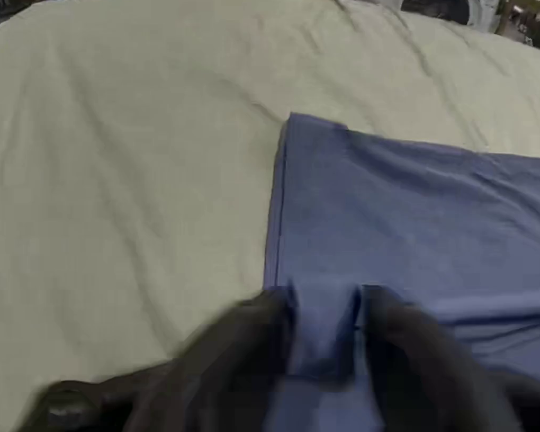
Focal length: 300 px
- Taking depth into account, what's the distance between the point at (90,290) and the point at (119,118), in millimetres? Roughly is fine. Just the number.
= 171
- Estimate, in the real 3D scene, the distance from the point at (226,79) to the point at (102,179). I need it in millimetres. Roughly is fine. Just the number.
= 180
- From the camera's viewpoint, is the point at (449,172) closer in than the point at (470,73)? Yes or no?
= yes
- Estimate the camera's range to the point at (379,35). I need it in millimetres. Roughly is fine. Just the number.
= 463
